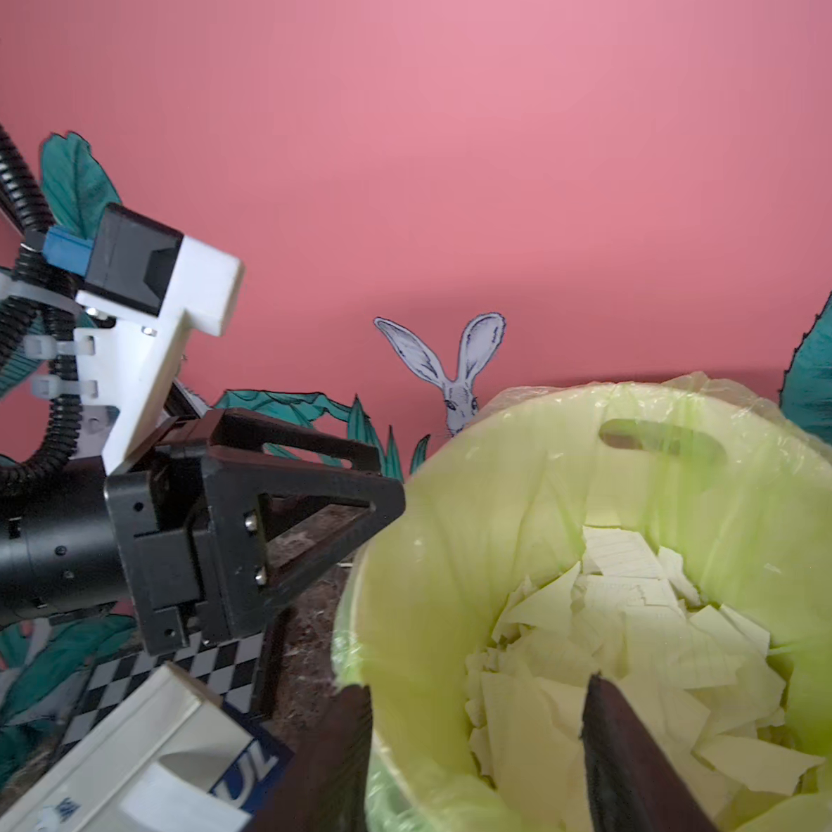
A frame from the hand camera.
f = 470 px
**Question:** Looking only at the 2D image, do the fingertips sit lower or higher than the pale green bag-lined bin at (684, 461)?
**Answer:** Lower.

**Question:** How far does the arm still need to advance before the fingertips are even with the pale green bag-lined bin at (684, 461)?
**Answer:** Approximately 8.9 in.

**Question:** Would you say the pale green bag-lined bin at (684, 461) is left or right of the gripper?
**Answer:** Right.

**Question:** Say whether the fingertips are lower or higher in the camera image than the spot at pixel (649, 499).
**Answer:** Lower.

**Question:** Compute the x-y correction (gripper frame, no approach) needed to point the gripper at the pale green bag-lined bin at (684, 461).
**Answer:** 5.8 in right, 3.0 in down.

